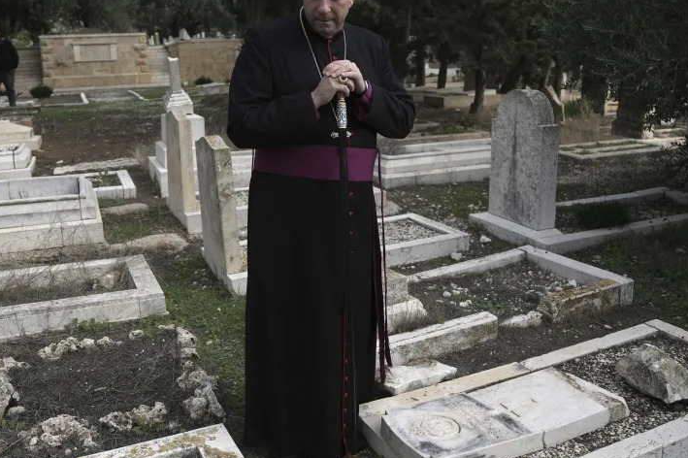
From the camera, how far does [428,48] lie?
77.9 feet

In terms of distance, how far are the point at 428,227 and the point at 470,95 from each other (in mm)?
11110

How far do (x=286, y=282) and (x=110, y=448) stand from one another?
1236mm

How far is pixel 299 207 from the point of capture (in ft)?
9.53

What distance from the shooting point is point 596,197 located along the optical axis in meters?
8.16

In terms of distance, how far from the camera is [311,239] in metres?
2.91

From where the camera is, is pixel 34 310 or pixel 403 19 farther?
pixel 403 19

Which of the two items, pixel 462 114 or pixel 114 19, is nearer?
pixel 462 114

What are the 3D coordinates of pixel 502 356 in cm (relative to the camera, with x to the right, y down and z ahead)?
(106, 85, 442)

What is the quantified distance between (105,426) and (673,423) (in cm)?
289

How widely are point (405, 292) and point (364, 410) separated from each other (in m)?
1.64

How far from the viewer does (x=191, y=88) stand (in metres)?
25.6

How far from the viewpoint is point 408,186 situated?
9.31 m

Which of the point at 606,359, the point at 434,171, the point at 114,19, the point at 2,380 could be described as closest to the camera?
the point at 2,380

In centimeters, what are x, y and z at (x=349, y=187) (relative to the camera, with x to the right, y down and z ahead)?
(3, -18, 291)

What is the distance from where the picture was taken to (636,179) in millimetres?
9378

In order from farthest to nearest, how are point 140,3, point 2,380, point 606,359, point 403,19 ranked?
point 140,3
point 403,19
point 606,359
point 2,380

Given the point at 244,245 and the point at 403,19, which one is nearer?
the point at 244,245

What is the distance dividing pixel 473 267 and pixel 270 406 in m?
3.16

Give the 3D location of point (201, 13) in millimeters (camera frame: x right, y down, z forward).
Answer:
(-9259, -14028, 42774)

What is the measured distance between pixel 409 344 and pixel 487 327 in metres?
0.66

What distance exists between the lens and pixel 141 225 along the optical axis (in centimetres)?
739

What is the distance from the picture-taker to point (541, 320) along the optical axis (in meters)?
4.89
